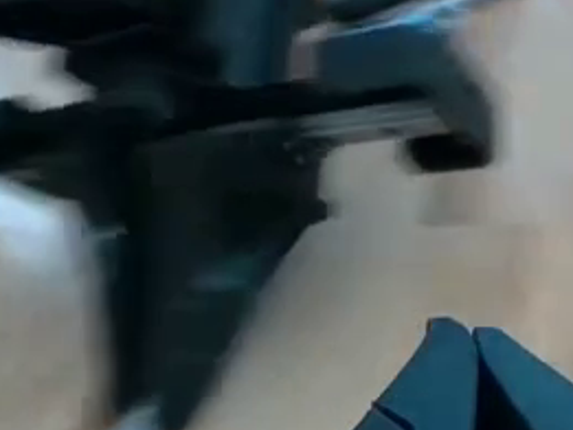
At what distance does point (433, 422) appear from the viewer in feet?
0.228

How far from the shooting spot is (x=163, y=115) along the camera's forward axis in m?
0.190

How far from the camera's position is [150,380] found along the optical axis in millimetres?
201

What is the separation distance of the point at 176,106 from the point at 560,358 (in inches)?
4.74

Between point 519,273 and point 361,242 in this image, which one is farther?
point 361,242

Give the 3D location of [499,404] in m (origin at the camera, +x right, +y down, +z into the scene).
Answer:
(0.024, 0.021, 0.076)

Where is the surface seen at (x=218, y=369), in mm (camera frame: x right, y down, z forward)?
(-19, 45, 213)

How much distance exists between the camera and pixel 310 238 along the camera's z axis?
0.247 meters

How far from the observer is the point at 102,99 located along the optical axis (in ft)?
0.634

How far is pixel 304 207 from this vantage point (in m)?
0.223

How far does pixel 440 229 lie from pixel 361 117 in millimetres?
60

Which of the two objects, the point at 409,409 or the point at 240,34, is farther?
the point at 240,34

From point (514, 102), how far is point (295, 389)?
0.148 meters

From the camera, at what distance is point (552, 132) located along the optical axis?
0.824ft

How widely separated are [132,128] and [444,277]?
0.324 ft

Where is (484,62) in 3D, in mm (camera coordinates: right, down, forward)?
(86, -66, 301)

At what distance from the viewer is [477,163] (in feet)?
0.619

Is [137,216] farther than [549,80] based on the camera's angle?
No

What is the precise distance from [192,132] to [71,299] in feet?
0.315

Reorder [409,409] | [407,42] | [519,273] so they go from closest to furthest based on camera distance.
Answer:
[409,409] → [407,42] → [519,273]

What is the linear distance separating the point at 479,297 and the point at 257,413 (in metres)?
0.071

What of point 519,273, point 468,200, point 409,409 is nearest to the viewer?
point 409,409

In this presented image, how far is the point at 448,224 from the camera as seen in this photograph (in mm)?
230
